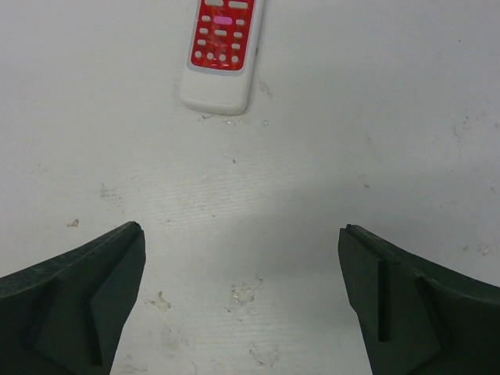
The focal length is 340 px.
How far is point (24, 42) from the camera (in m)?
0.293
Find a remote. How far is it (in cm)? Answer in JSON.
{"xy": [217, 74], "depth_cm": 26.0}
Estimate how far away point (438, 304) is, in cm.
7.4
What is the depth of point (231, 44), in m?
0.258
